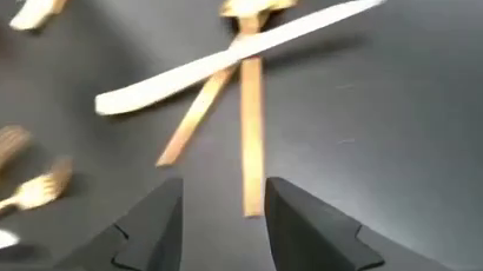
[request] Which appears later when sweeping across the photo from right to left, the white knife at x=133, y=97 or the gold fork at x=39, y=191?
[reply] the gold fork
[request] Tearing strips off a print of this image starting at its top, which of the gold fork at x=39, y=191 or the white knife at x=133, y=97 is torn away first?
[reply] the white knife
[request] Suppose a detector swapped the horizontal pixel positions of the white knife at x=133, y=97 and the gold fork at x=39, y=191, with x growing rightward. Would the x-value it gives the white knife at x=133, y=97 be too small or too large?
[reply] too small
